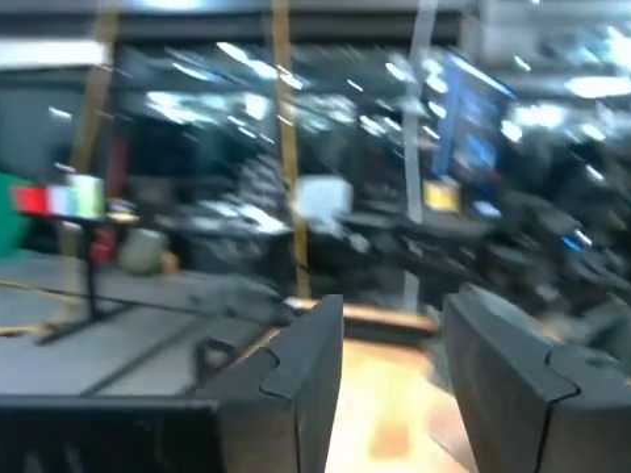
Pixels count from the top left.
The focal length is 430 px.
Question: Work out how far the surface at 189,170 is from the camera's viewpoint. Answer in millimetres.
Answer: 3375 millimetres.

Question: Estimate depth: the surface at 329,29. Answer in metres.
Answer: 3.034 metres.

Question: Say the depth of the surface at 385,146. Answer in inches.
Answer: 120.6 inches.

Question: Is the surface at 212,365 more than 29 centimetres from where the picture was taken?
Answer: Yes.

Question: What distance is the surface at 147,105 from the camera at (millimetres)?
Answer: 3384 millimetres.

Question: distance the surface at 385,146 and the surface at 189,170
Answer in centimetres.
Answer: 150.8 centimetres.

